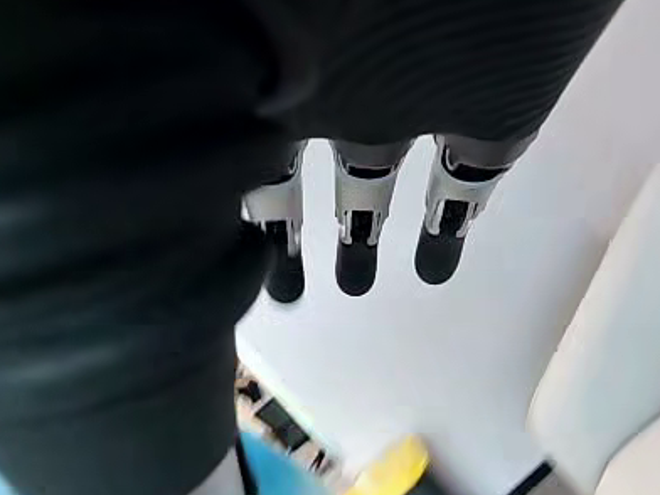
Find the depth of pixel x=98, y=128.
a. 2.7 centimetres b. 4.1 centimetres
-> b
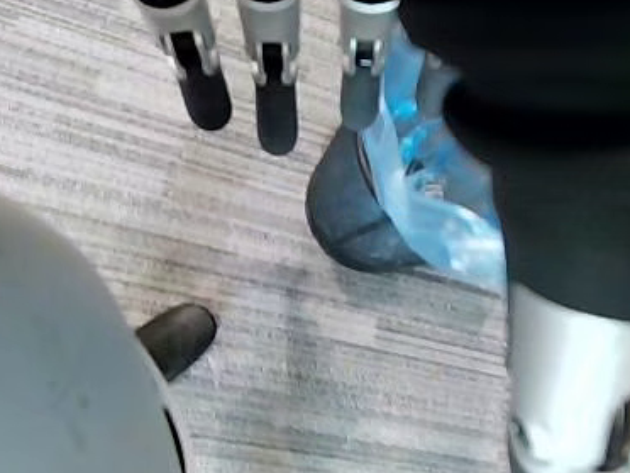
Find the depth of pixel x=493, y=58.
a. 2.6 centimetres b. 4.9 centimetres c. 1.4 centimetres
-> b
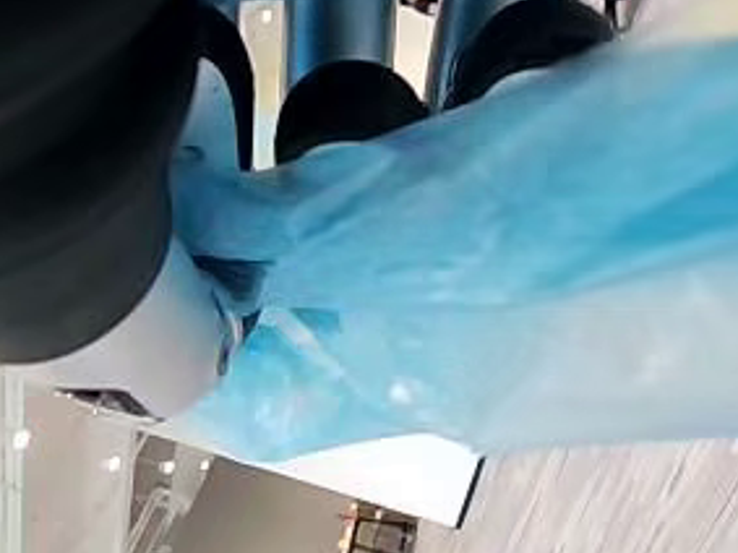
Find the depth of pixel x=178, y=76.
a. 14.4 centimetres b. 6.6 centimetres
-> b
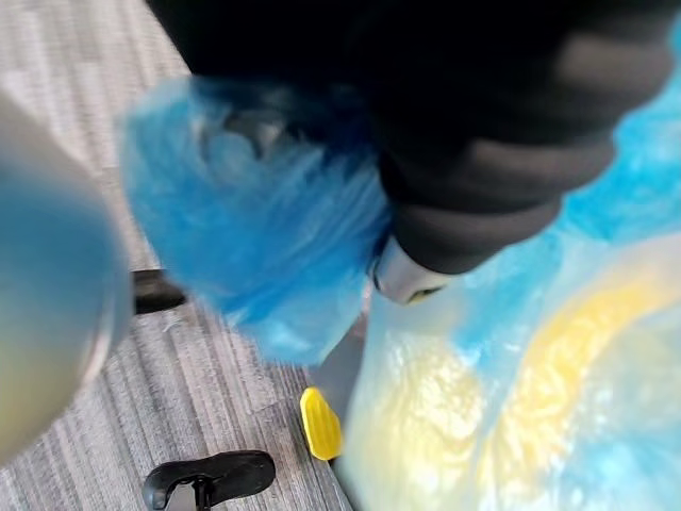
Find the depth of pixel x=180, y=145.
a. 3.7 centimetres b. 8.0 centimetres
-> b
